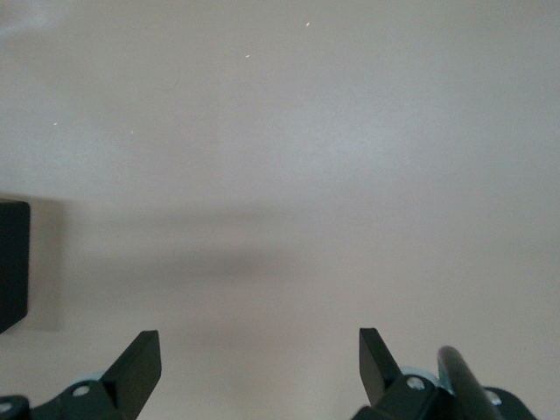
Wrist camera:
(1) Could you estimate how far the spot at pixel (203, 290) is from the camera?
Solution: Close to 0.624 metres.
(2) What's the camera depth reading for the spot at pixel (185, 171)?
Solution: Around 0.599 metres.
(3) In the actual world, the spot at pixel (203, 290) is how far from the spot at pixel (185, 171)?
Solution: Just about 0.218 metres.
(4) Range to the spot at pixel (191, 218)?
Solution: It's 0.608 metres away.
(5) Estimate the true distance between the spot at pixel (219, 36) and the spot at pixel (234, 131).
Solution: Roughly 0.161 metres.
